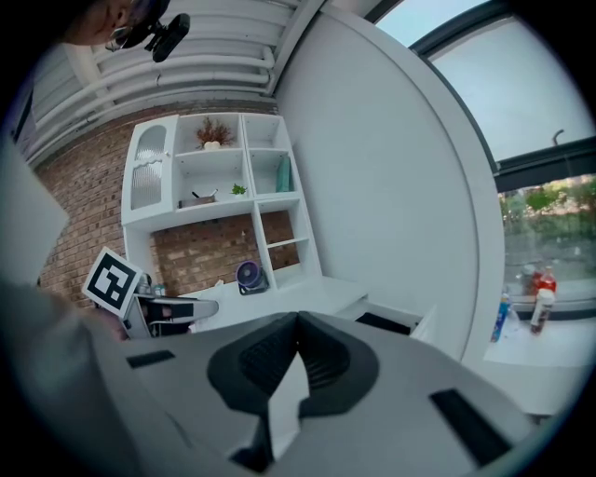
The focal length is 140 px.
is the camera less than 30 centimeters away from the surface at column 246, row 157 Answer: No
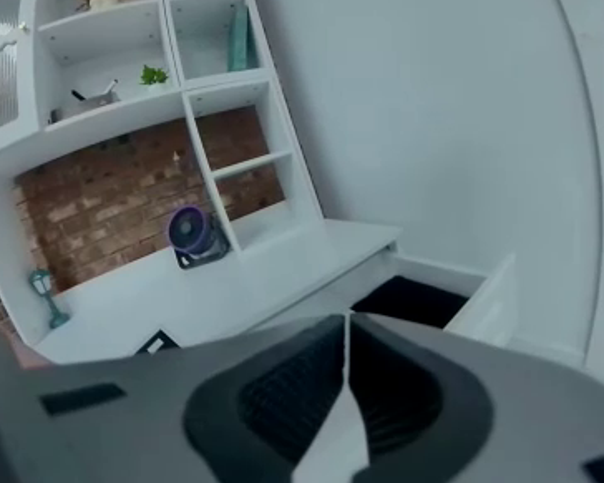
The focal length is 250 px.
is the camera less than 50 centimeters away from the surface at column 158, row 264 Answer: No
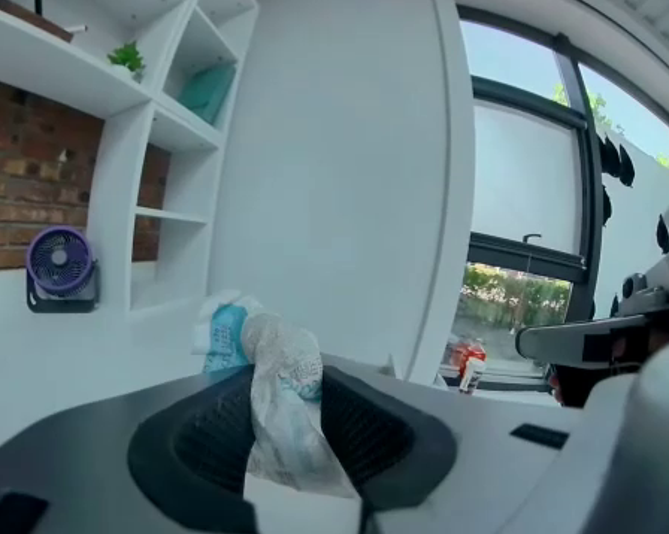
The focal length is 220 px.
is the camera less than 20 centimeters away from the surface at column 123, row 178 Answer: No
